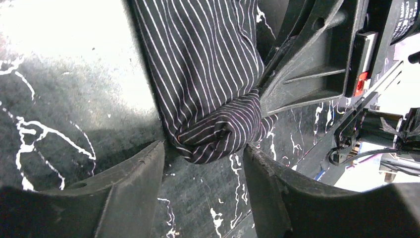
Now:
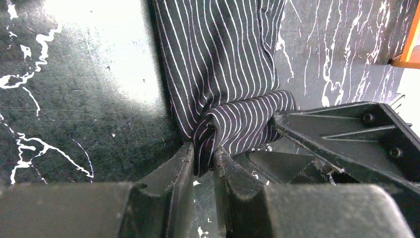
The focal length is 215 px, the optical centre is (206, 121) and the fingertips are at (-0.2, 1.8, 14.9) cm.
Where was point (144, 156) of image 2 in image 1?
[143, 135]
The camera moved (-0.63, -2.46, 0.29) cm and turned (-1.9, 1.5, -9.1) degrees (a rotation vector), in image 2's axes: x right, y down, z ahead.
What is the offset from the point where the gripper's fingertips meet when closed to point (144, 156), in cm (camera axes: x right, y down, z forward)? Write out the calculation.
Same point in image 1: (143, 135)
Lens distortion: small
Corrected for the turn = (143, 135) rotated by (1.9, -1.5, 9.1) degrees = (136, 117)
Parallax in y = 117 - 156 = -39 px
Pixels from centre = 117 - 121 = -4 px
Depth = (focal length * move down - pixels from centre * move ahead) / parallax = (215 * (-2.46) - (-4) * 0.29) / (-39) = (-528.9 - (-1.16)) / (-39) = -527.74 / (-39) = 13.5 cm
Right of the camera = (x - centre x) * depth / focal length = (144 - 206) * 13.5 / 215 = -3.9 cm
Down from the camera = (y - centre y) * depth / focal length = (156 - 121) * 13.5 / 215 = 2.2 cm
From the fingertips = (right, down, depth) - fingertips = (-3.9, 2.2, 13.5) - (-0.2, 1.8, 14.9) = (-3.7, 0.4, -1.4) cm
Is that point where the fingertips would close? maybe
